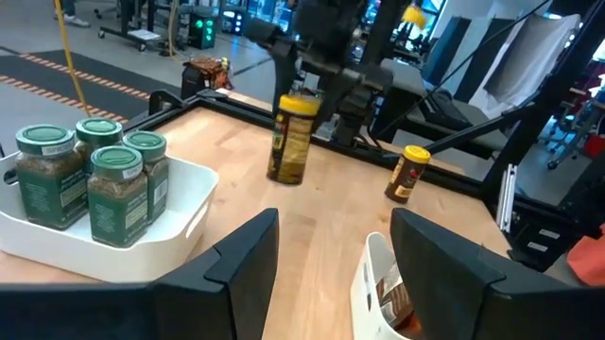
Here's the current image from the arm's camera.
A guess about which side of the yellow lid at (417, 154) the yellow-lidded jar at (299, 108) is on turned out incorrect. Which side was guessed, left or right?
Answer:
Right.
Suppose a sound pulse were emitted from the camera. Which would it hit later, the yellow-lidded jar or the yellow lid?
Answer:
The yellow lid.
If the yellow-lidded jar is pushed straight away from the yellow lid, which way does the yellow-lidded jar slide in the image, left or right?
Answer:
Left.
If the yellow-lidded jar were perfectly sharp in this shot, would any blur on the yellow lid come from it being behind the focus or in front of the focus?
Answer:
Behind the focus.
